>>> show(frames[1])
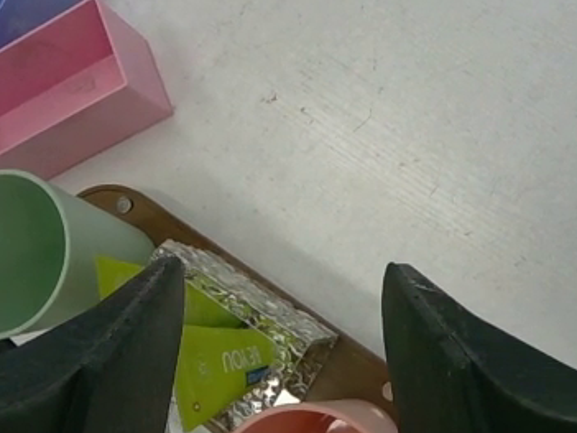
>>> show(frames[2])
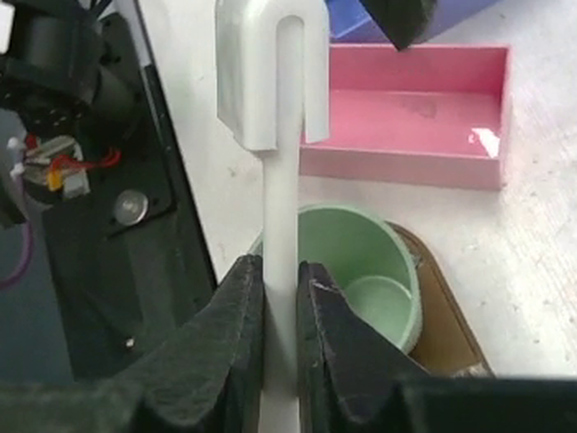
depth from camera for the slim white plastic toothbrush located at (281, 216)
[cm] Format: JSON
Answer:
{"estimate_cm": 11.8}
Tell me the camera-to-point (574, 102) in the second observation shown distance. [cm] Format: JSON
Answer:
{"estimate_cm": 43.7}
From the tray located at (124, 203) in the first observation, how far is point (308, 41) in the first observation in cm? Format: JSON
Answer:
{"estimate_cm": 17.6}
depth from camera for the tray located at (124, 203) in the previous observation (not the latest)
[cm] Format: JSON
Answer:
{"estimate_cm": 46.0}
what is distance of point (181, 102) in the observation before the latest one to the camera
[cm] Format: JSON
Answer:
{"estimate_cm": 49.0}
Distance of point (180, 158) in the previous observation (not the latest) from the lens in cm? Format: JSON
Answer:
{"estimate_cm": 48.4}
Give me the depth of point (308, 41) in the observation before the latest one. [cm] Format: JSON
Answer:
{"estimate_cm": 46.9}
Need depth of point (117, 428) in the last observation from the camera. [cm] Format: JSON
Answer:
{"estimate_cm": 3.5}
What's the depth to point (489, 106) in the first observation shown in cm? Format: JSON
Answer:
{"estimate_cm": 42.9}
